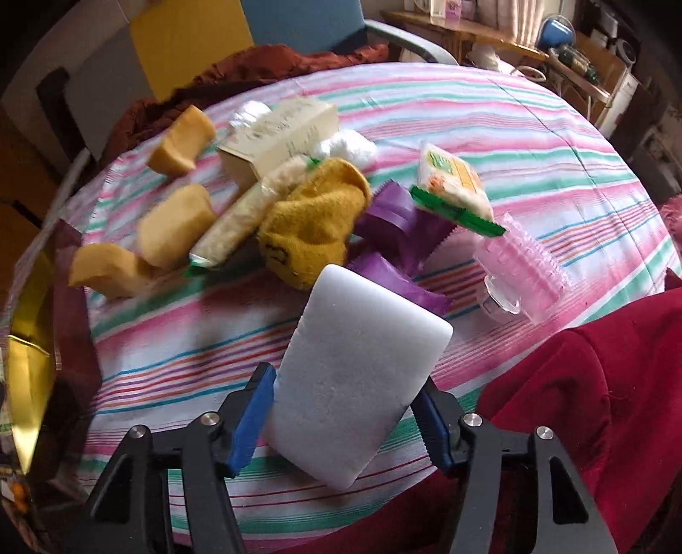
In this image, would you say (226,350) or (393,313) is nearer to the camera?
(393,313)

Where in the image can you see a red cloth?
[597,384]

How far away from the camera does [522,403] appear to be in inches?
3.67

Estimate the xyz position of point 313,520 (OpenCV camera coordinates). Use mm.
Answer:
(-16, 132, 113)

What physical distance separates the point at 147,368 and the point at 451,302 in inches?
8.75

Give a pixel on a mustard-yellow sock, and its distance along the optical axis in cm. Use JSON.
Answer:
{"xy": [311, 230], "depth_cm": 13.5}

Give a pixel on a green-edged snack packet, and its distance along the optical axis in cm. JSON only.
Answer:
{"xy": [452, 188], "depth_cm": 11.8}

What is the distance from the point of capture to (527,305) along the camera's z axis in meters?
0.121

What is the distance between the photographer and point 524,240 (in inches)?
4.91

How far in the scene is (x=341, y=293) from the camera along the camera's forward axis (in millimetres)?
101

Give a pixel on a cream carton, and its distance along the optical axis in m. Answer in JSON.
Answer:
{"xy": [277, 137], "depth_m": 0.165}

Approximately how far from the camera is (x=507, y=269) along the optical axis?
0.128 meters

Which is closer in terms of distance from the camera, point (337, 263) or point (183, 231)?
point (337, 263)

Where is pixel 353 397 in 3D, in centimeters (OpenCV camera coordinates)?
(0.5, 4.0, 9.9)

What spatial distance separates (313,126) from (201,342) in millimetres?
186

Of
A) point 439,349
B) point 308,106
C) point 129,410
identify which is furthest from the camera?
point 308,106

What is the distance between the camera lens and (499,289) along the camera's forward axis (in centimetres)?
13.0

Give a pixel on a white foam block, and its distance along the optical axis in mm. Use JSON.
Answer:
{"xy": [358, 384], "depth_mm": 98}

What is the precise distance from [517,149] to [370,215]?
22.0 centimetres

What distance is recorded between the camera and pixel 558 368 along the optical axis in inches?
3.43

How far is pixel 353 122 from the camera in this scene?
23.2 cm

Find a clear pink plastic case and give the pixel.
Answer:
[524,273]

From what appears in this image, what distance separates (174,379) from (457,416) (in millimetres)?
175
